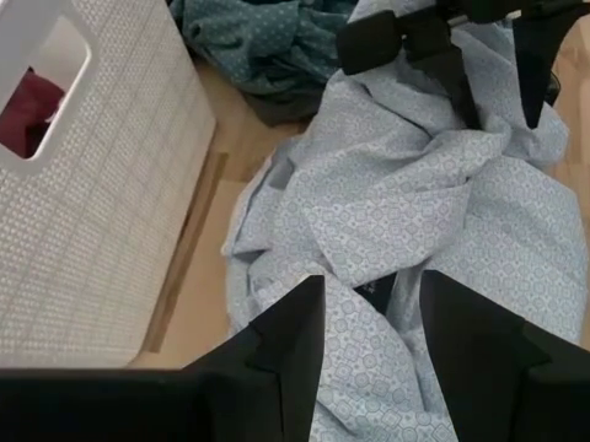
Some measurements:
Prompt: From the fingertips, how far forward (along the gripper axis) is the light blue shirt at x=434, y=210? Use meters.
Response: 0.150

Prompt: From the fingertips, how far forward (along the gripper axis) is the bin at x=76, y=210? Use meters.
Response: 0.126

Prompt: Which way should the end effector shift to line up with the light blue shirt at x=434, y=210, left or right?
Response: right

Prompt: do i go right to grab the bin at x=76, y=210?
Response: No

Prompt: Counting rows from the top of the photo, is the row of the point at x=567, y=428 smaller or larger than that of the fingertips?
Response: Larger

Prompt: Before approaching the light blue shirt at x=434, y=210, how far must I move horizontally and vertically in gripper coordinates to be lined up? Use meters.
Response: right: 0.052 and down: 0.025

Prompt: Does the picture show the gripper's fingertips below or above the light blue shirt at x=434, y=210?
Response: Below

